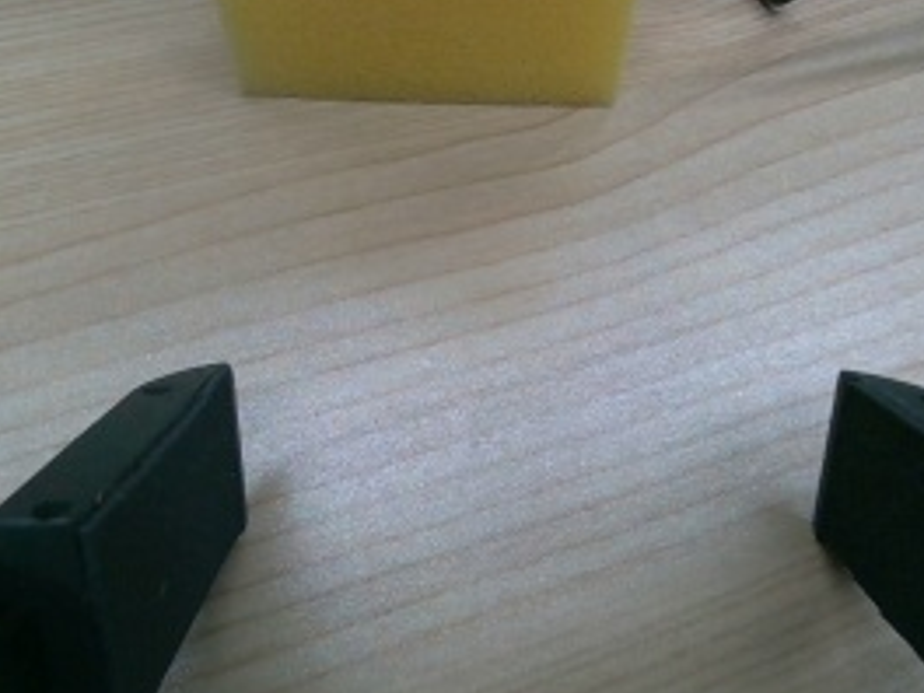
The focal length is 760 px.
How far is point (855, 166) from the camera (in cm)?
13.5
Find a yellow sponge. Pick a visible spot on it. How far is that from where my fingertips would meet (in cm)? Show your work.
Where the fingertips would meet: pixel (523, 418), depth ≈ 11.4 cm
Yellow sponge: pixel (425, 26), depth ≈ 12.6 cm
Ahead = object depth − fingertip depth = 12.6 − 11.4 = 1.2 cm
Right of the fingertips ≈ -1.5 cm
Down from the fingertips ≈ -6.4 cm
Distance = √(ahead² + right² + down²) = √(1.2² + (-1.5)² + (-6.4)²) = 6.7 cm
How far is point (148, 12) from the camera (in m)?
0.152
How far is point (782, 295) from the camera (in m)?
0.121
